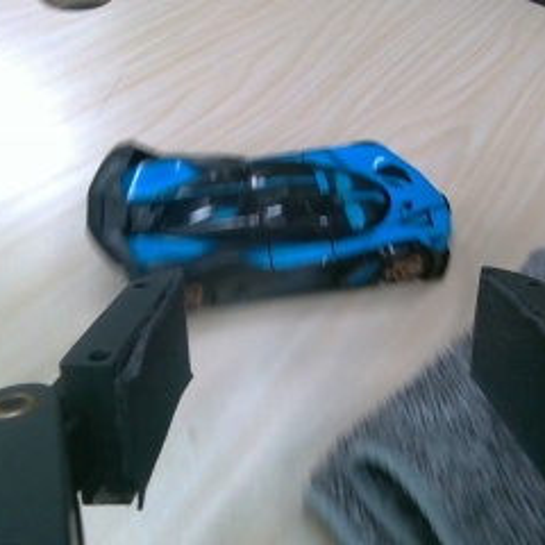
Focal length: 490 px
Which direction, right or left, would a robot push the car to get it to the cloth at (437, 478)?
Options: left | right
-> right
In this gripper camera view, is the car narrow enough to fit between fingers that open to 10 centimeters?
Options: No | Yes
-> Yes
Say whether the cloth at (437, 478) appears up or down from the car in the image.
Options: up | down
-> down
